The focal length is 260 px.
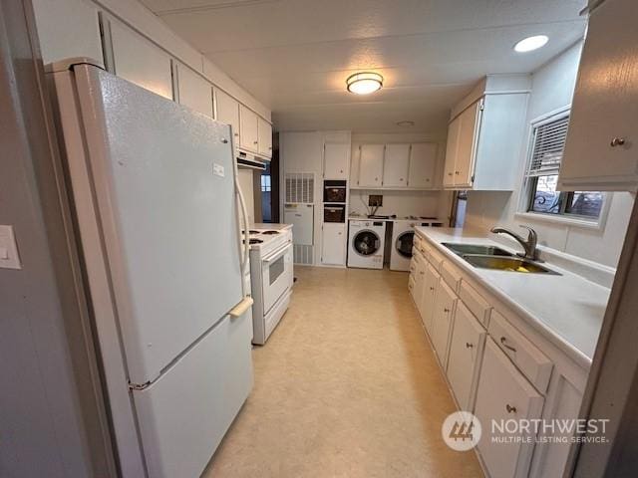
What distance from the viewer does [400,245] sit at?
4.45 metres

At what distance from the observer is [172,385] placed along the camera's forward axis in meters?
0.98

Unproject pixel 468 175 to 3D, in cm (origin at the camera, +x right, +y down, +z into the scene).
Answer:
(148, -63, 254)

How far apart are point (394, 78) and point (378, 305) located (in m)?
2.44

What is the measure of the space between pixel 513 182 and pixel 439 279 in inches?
47.1

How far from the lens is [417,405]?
1.70 metres

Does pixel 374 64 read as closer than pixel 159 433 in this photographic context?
No

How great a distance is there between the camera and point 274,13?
1480mm

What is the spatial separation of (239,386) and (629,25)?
2.25 metres

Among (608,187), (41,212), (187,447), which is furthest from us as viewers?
(187,447)

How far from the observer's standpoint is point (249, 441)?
1.43 m

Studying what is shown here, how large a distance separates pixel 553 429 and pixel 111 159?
1.64 m

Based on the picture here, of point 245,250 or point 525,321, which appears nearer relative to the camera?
point 525,321

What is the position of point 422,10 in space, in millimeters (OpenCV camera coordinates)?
(581, -1289, 1444)

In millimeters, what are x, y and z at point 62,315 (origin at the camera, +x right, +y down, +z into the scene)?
(-807, 240, 806)

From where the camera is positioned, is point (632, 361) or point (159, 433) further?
point (159, 433)

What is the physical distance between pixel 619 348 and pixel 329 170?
13.7 ft

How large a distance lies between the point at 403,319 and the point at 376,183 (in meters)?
2.65

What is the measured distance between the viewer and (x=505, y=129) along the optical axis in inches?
92.5

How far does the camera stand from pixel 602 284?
4.40ft

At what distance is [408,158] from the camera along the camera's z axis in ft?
14.9

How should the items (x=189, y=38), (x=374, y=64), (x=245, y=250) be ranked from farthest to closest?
(x=374, y=64) > (x=189, y=38) > (x=245, y=250)

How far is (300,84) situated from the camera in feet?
8.29
